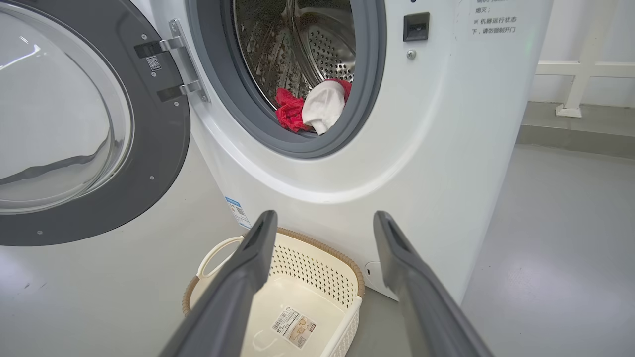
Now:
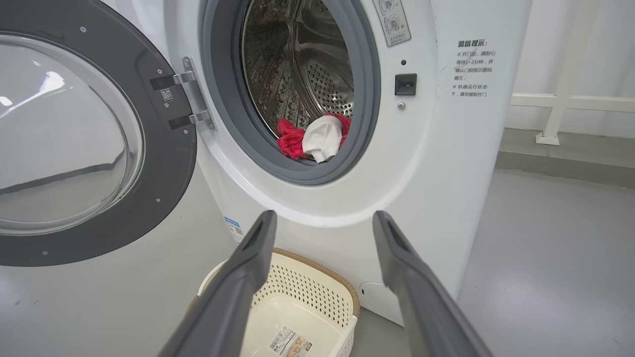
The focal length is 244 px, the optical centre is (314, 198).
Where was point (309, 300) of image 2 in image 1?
[313, 281]
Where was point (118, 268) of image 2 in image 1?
[123, 250]
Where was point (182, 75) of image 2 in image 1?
[170, 41]
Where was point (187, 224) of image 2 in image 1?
[190, 206]
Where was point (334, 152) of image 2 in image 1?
[336, 121]
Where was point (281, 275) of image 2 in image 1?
[284, 255]
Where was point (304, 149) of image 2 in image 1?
[304, 120]
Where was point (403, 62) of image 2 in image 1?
[412, 1]
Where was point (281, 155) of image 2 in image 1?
[280, 128]
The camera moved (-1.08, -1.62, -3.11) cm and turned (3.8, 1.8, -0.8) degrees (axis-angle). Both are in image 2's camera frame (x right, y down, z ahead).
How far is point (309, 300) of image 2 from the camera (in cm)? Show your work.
In image 1: (313, 281)
Lens distortion: small
Without the rotation = (313, 281) rotated by (-3.8, -1.8, 0.8) degrees = (304, 299)
Shift in x = 304 - 309 = -5 px, too small to triangulate
Depth ≈ 54.8 cm
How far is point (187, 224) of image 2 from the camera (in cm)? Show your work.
In image 1: (190, 206)
Lens distortion: small
Without the rotation = (190, 206) rotated by (-3.8, -1.8, 0.8) degrees = (179, 221)
Shift in x = 179 - 187 = -8 px, too small to triangulate
Depth ≈ 94.7 cm
